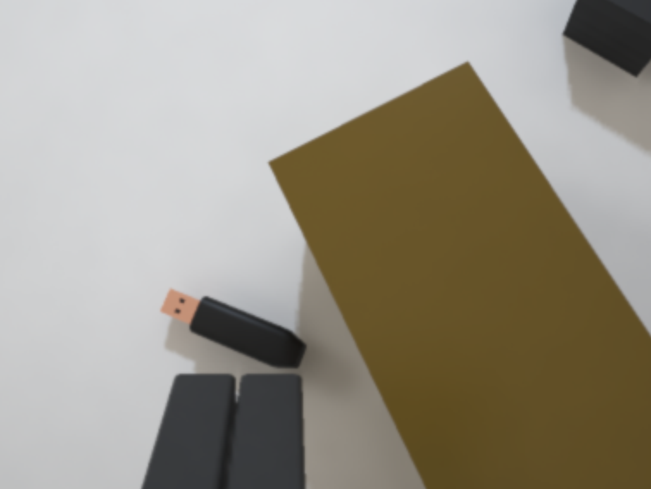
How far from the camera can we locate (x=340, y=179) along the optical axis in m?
0.151

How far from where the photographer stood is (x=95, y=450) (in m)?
0.206

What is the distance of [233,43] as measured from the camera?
0.233 meters

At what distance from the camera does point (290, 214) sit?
21.5 cm

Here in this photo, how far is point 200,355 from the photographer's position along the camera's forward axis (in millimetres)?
208

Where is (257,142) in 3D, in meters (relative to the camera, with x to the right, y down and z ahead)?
(-0.024, -0.036, 0.223)

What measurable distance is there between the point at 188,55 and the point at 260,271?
0.089 metres

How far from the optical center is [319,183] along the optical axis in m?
0.151

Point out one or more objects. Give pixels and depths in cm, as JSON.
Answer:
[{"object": "plug", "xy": [236, 329], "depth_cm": 19.6}, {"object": "block", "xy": [524, 369], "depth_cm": 13.7}]

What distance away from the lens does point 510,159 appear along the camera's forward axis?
14.7 cm

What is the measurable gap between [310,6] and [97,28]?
0.086 m

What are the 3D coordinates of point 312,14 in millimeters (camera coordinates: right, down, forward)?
(-5, -86, 232)

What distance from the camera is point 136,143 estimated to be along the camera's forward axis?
22.9cm
